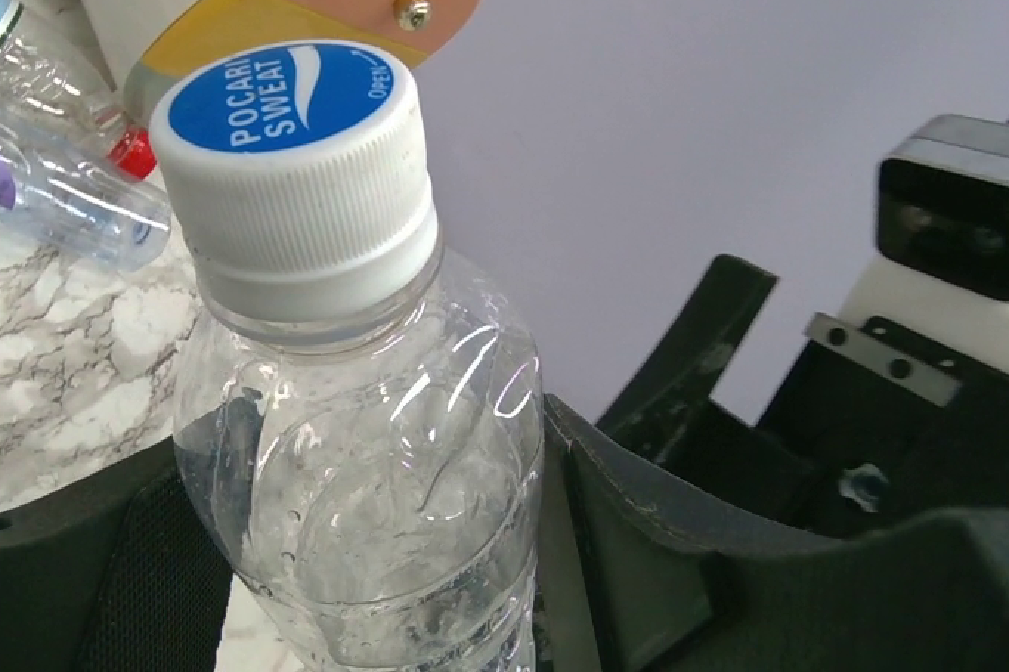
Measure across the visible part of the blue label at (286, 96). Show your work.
Physical size ≈ 2.8 cm
Endpoints: (169, 120), (393, 75)
Size in the image = sqrt((393 - 169)^2 + (120 - 75)^2) = 228 px
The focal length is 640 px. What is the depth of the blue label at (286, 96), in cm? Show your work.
Distance = focal length * physical size / size in the image = 640 * 2.8 / 228 = 7.9 cm
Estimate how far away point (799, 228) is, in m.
0.63
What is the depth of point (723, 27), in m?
0.61
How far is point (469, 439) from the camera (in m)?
0.10
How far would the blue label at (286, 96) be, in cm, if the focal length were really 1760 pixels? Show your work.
Distance = focal length * physical size / size in the image = 1760 * 2.8 / 228 = 21.6 cm
